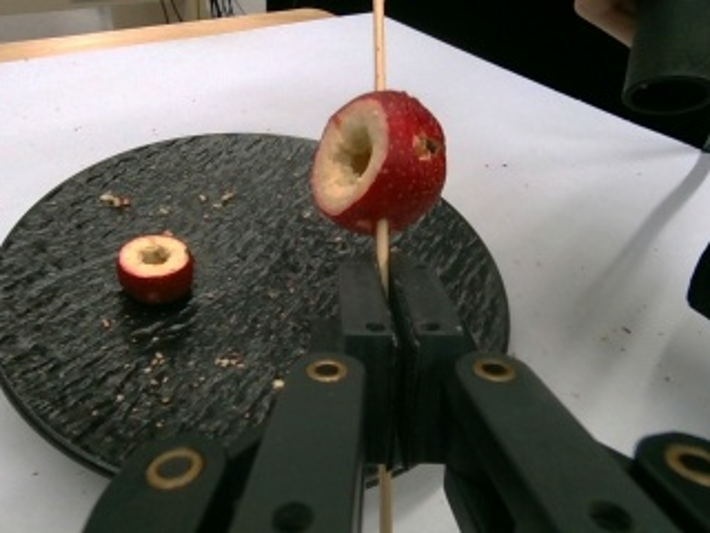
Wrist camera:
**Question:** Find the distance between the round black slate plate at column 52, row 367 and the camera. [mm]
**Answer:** about 153 millimetres

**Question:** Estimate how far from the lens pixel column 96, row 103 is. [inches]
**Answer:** about 12.7 inches

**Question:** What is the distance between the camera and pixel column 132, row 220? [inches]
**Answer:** about 8.7 inches

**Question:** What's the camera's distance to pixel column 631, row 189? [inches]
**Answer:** about 14.0 inches

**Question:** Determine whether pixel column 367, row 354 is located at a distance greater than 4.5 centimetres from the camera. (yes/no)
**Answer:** yes

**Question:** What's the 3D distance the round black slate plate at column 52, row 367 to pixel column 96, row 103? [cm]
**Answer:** about 23.6 centimetres

